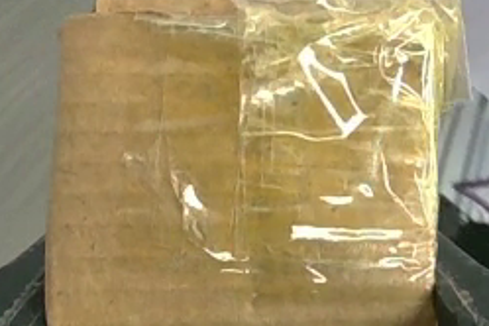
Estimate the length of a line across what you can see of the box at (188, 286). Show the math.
True size ≈ 4.8 cm
Endpoints: (45, 281), (432, 295)
Apparent size = √((432 - 45)² + (295 - 281)²) = 387 px
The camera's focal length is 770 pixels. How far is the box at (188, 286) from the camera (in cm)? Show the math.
Distance from the camera = focal length × true size / apparent size = 770 × 4.8 / 387 = 9.6 cm
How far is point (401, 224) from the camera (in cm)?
9.9
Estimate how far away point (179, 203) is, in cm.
9.6
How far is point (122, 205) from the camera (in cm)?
9.6
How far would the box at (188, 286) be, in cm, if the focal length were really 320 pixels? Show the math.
Distance from the camera = focal length × true size / apparent size = 320 × 4.8 / 387 = 4.0 cm
